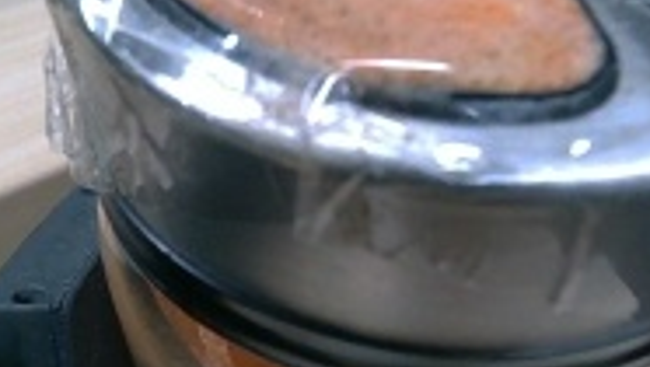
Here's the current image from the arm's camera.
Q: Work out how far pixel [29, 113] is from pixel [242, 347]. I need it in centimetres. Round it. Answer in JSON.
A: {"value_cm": 32}
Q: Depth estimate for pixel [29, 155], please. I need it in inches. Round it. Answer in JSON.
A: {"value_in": 13}
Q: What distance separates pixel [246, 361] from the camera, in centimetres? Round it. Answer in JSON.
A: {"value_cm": 6}
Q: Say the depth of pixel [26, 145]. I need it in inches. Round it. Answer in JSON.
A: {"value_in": 13}
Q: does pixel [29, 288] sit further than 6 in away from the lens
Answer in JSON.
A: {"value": false}
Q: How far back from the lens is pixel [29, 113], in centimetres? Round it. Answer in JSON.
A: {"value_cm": 35}
